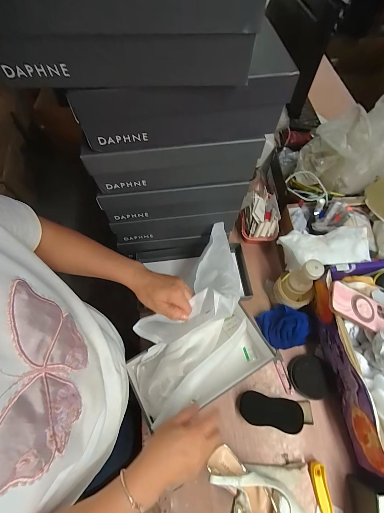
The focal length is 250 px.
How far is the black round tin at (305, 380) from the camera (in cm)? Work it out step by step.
Opposite edges: (308, 353), (308, 399)
Real size: about 10.5 cm
Apparent size = 399 - 353 = 46 px
Depth = focal length * real size / apparent size = 250 * 10.5 / 46 = 57.1 cm
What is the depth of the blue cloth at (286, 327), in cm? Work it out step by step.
Opposite edges: (256, 323), (310, 323)
Real size: about 13.1 cm
Apparent size = 310 - 256 = 54 px
Depth = focal length * real size / apparent size = 250 * 13.1 / 54 = 60.6 cm
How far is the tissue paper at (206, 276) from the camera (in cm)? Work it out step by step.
Opposite edges: (224, 225), (137, 334)
Real size: about 28.8 cm
Apparent size = sqrt((224 - 137)^2 + (334 - 225)^2) = 139 px
Depth = focal length * real size / apparent size = 250 * 28.8 / 139 = 51.8 cm
